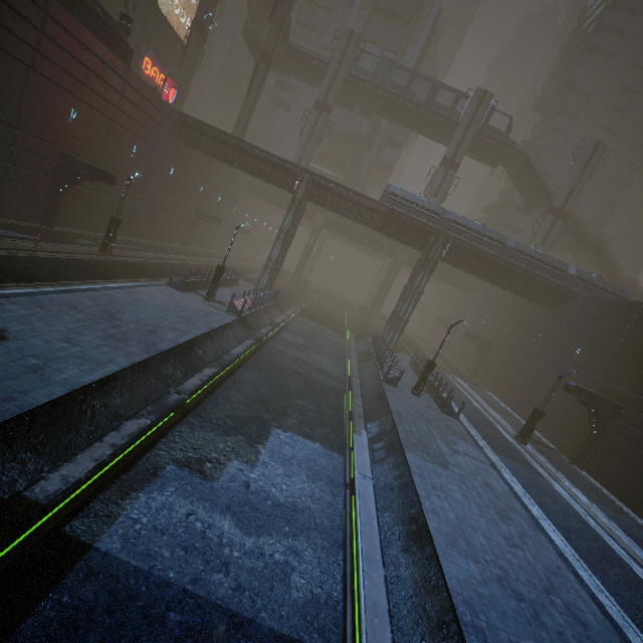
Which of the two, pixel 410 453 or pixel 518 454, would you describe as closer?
pixel 410 453

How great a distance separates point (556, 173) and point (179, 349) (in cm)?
6157

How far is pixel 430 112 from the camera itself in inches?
1535

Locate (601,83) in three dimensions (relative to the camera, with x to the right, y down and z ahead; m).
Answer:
(41.83, -35.52, 48.06)

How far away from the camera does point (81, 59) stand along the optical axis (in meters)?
19.2

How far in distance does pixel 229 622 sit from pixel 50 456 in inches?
201

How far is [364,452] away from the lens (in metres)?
12.0

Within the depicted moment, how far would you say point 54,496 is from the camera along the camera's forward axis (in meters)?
5.81

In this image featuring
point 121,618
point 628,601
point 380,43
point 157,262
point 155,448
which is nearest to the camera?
point 121,618

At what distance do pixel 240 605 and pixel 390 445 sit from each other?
8.80 metres

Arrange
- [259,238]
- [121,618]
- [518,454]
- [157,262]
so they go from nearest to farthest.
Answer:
[121,618] → [518,454] → [157,262] → [259,238]

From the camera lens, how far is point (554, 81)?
178 ft

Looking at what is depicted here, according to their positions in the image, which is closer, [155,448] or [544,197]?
[155,448]

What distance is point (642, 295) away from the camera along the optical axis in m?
38.8

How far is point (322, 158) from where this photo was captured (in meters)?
51.8

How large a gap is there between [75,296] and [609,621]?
20282 mm

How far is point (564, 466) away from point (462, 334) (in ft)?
97.2

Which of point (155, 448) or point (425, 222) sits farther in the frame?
point (425, 222)

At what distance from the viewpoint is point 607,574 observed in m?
10.6

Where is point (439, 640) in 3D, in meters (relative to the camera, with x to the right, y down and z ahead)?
(2.38, 6.42, 6.47)

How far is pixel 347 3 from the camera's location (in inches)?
2020

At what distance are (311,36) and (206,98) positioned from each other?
940 inches

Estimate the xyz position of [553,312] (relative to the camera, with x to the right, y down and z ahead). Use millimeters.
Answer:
(22116, -816, 30703)
